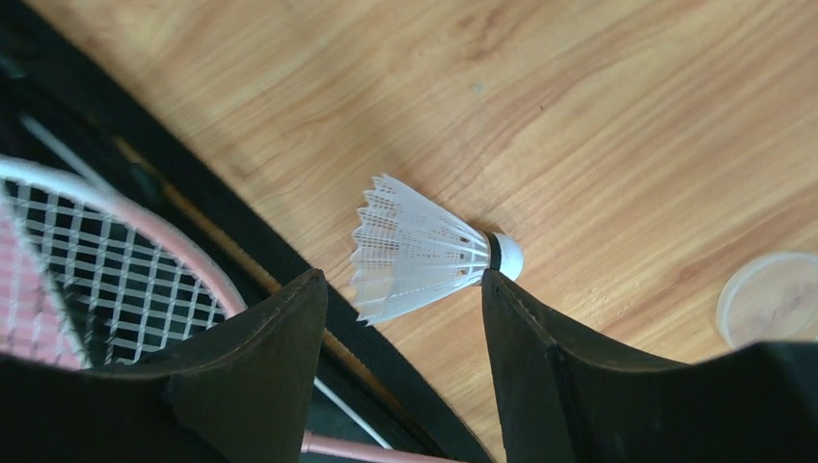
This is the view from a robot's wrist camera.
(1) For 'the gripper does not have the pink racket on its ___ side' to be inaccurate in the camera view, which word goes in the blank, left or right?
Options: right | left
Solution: left
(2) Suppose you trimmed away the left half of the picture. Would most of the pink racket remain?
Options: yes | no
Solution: no
